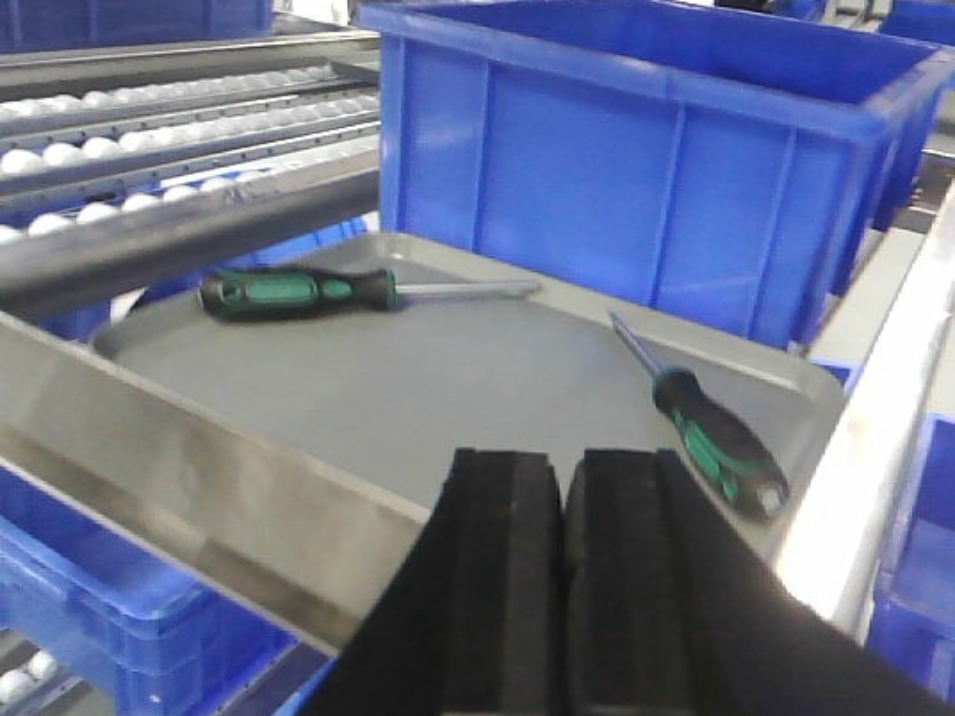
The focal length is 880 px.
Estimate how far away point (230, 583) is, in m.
0.417
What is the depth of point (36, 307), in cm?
52.3
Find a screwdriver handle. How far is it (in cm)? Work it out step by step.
Pixel: (282, 291)
Endpoints: (200, 297), (394, 286)
Size in pixels = sqrt((394 - 200)**2 + (297 - 286)**2) = 194 px
Physical size ~ 10.8 cm
Depth = focal length * physical size / size in pixels = 880 * 10.8 / 194 = 49.0 cm
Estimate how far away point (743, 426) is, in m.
0.416
